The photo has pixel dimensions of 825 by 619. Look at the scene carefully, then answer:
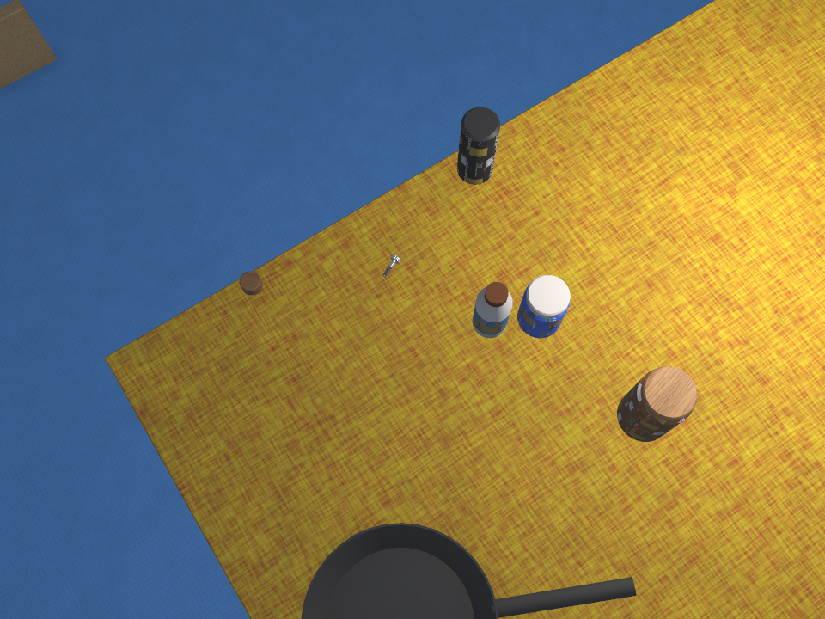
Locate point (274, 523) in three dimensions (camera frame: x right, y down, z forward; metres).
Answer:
(-0.180, 0.278, 1.144)

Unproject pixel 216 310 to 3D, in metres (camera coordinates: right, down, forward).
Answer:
(-0.276, 0.002, 1.240)

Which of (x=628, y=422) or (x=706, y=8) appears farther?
(x=706, y=8)

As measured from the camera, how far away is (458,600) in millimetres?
1109

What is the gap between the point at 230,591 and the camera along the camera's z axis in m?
1.94

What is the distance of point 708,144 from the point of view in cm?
132.5

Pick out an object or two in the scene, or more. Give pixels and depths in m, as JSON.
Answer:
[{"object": "can", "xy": [478, 145], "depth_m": 1.192}, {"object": "bottle", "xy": [491, 310], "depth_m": 1.138}]

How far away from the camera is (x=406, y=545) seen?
1.13 meters

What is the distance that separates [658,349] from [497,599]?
40.9 cm

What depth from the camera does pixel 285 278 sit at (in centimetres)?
125.6

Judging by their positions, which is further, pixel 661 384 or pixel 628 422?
pixel 628 422

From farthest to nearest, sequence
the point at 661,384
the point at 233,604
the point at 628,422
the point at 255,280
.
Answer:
the point at 233,604 → the point at 255,280 → the point at 628,422 → the point at 661,384

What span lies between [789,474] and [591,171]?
50.6 cm

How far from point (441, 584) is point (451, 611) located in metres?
0.04

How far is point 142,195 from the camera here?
89.00 inches

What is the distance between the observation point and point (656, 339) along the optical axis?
1225mm

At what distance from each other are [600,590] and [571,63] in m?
1.69

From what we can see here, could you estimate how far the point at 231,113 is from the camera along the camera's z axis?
2.34 m
